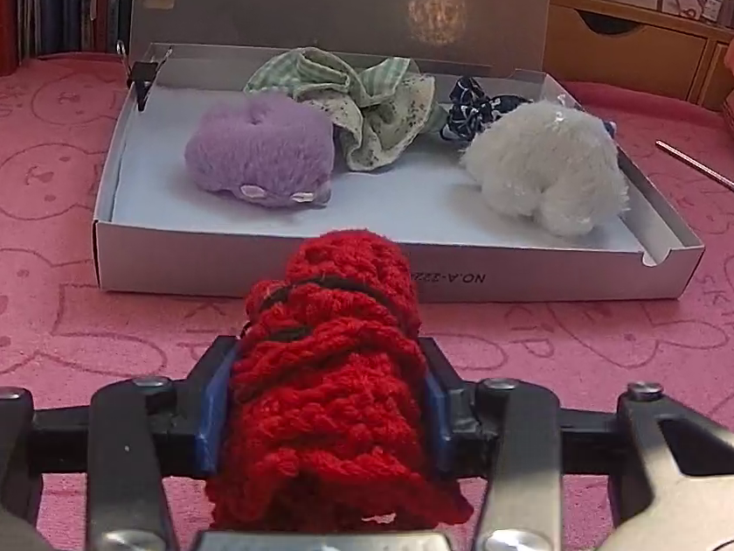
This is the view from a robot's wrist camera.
**Question:** If the white fluffy scrunchie @ (x=546, y=167) shifted slightly right in the frame, would the horizontal distance between the white fluffy scrunchie @ (x=546, y=167) and the red knitted scrunchie @ (x=328, y=351) shrink?
**Answer:** No.

**Question:** Which would a vertical shutter slit moving right-to-left across the frame expose last, the red knitted scrunchie @ (x=328, y=351) or the white fluffy scrunchie @ (x=546, y=167)?
**Answer:** The red knitted scrunchie.

**Question:** Suppose the lens is sharp at the distance of the red knitted scrunchie @ (x=328, y=351). Is the green checked scrunchie @ (x=354, y=106) blurry from being in front of the focus or behind the focus?
**Answer:** Behind the focus.

